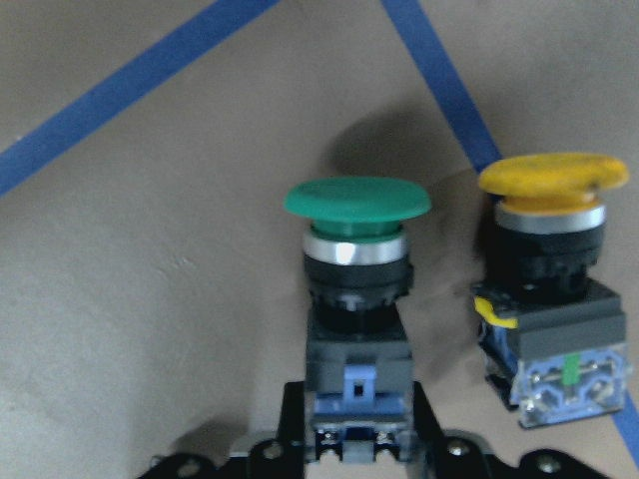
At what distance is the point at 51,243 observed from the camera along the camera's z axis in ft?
0.480

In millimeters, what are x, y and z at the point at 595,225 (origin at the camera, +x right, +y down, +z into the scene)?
(74, -4, 126)

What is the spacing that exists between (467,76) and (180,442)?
15.8 centimetres

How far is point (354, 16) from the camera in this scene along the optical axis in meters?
0.139

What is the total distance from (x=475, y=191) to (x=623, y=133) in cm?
5.3

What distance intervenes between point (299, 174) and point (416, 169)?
38 mm

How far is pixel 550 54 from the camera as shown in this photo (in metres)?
0.146

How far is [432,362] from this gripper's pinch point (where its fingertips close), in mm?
31

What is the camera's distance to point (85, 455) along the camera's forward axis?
0.533 feet

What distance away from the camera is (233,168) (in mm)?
146

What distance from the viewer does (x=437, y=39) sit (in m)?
0.143

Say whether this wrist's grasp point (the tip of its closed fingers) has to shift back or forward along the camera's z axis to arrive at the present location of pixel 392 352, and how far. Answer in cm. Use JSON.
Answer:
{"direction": "back", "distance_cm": 3.8}

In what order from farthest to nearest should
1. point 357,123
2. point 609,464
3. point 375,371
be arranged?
point 609,464, point 357,123, point 375,371

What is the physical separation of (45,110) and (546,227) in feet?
0.489

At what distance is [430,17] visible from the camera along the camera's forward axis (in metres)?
0.141

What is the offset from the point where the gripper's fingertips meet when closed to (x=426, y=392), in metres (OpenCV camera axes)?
(0.026, -0.003, 0.007)

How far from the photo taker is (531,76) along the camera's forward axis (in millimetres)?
147

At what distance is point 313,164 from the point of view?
0.148 m

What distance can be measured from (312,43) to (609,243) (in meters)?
0.122

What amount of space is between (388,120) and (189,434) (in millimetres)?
128

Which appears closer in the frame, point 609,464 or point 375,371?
point 375,371

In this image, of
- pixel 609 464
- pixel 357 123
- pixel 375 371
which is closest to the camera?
pixel 375 371

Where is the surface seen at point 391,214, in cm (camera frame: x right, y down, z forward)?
(1.7, -0.6, 11.8)

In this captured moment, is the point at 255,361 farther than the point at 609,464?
No

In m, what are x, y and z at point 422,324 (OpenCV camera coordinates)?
(0.035, 0.030, 0.162)

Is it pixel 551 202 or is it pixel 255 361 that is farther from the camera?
pixel 255 361

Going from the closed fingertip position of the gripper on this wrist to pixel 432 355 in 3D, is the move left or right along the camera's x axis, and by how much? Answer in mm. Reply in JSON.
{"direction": "right", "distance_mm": 27}
